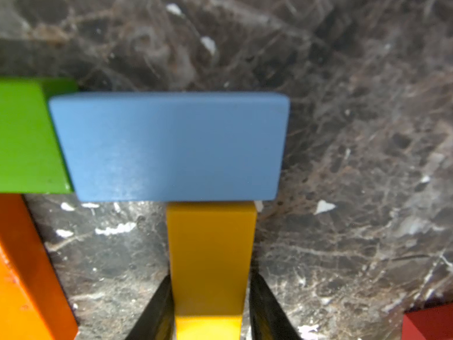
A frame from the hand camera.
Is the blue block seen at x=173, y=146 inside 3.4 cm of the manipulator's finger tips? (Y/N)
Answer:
N
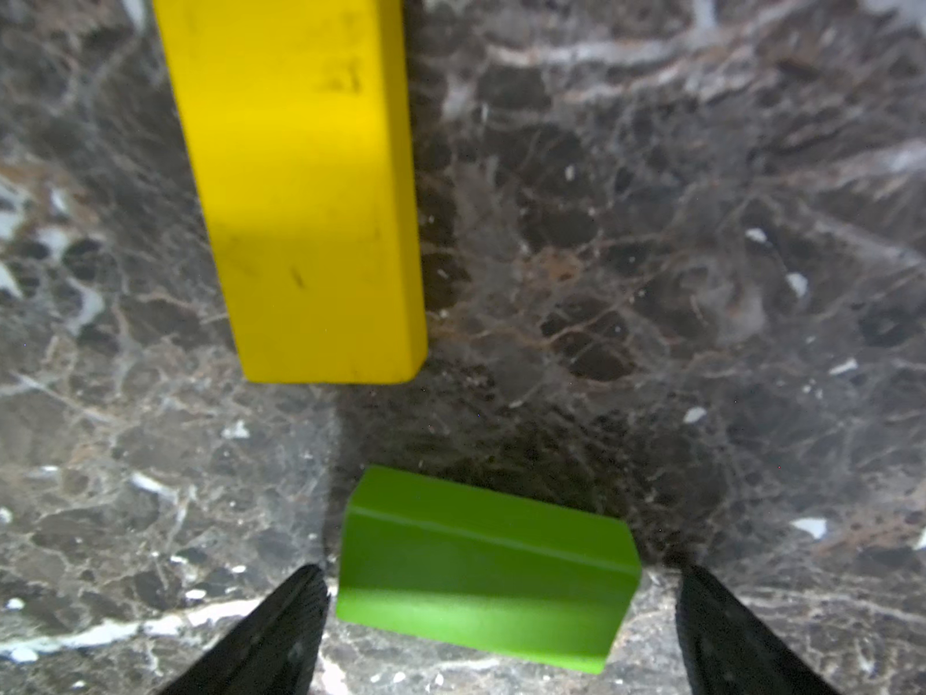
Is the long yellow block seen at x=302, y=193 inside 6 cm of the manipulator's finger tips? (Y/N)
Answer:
N
